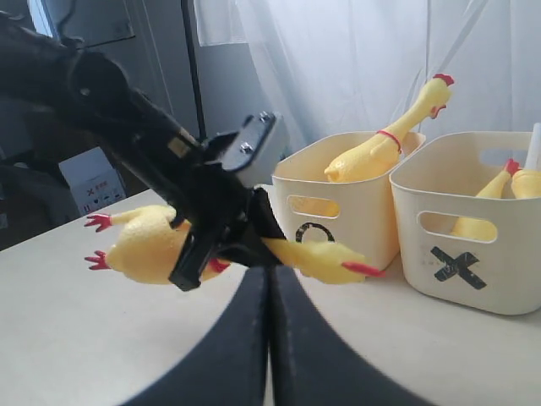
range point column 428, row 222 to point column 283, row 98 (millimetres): 774
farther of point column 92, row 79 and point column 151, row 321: point column 151, row 321
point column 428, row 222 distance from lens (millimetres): 478
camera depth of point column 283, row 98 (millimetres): 1182
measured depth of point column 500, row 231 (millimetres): 413
